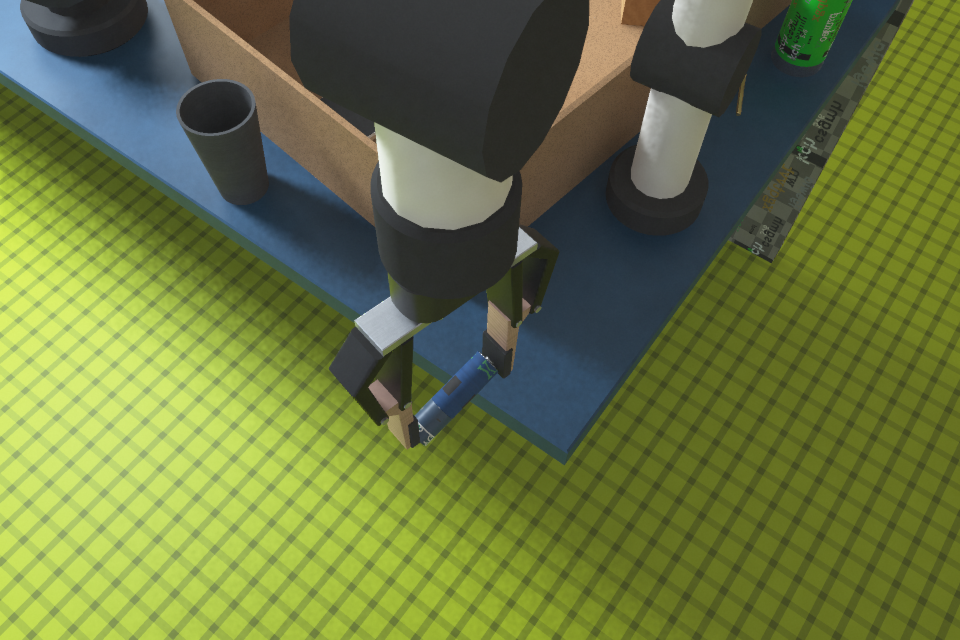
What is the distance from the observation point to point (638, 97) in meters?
0.81

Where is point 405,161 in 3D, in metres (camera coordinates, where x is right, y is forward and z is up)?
(-0.028, 0.311, 0.059)

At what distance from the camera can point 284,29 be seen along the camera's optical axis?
3.094ft

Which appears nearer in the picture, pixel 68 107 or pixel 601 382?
pixel 601 382

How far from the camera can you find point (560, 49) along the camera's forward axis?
286 mm

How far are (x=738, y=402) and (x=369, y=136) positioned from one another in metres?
0.82

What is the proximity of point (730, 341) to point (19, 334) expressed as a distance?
1216 mm

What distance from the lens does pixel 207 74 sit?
2.868 ft

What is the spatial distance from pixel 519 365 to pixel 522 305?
0.27 meters

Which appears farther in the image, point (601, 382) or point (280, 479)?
point (280, 479)

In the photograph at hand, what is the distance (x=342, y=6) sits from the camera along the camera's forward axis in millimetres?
268

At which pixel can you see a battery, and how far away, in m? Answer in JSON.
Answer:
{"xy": [454, 396], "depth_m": 0.510}

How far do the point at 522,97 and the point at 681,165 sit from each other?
50.0 cm

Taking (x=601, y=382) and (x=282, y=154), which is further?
(x=282, y=154)

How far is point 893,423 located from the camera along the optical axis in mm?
1360

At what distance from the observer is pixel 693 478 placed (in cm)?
130.9

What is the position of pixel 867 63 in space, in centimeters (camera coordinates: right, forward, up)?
(52.2, 112.8, 34.6)

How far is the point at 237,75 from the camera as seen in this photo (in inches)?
32.03
